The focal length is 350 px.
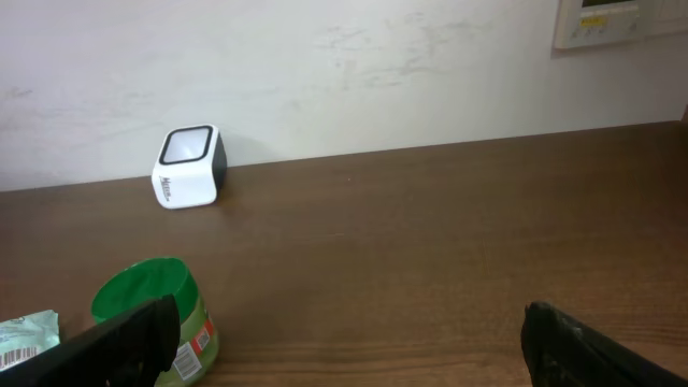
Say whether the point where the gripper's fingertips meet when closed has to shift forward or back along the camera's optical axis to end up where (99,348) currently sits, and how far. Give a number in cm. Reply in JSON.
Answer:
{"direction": "back", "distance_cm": 2.8}

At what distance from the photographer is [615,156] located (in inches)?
20.28

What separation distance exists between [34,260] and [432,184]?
0.544 meters

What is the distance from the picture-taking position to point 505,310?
298 mm

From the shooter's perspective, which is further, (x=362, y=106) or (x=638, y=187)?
(x=362, y=106)

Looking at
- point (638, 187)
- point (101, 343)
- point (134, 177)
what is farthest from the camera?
point (134, 177)

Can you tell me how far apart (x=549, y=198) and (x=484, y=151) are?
16.6 cm

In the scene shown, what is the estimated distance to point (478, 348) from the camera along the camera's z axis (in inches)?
10.62

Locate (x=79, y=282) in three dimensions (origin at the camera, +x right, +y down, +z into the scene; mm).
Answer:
(-304, 105, 401)

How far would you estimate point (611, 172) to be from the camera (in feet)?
1.564

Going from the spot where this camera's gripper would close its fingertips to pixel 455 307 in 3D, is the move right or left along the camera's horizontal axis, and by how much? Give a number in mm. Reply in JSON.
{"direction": "right", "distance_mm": 101}

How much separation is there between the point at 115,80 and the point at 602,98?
815 millimetres

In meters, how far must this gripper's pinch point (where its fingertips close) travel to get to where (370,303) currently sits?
0.239

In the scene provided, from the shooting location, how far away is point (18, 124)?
0.608 metres

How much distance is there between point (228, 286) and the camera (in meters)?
0.366

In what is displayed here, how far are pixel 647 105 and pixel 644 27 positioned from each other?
5.49 inches

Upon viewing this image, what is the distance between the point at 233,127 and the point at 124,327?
0.574 m

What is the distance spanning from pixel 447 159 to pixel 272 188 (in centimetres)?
28.8

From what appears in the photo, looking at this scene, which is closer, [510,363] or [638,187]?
[510,363]

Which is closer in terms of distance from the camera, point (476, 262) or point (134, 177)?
point (476, 262)

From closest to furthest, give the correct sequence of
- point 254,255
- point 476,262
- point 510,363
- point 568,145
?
point 510,363 → point 476,262 → point 254,255 → point 568,145

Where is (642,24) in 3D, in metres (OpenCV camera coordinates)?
(0.452, -0.252, 0.519)

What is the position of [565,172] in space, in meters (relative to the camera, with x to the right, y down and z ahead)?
(0.319, -0.028, 0.490)

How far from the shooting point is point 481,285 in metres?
0.326

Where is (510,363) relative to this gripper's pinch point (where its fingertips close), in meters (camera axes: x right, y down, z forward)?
(0.126, 0.093, 0.162)

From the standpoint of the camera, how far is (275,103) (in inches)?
23.22

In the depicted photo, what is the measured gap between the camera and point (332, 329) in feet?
0.990
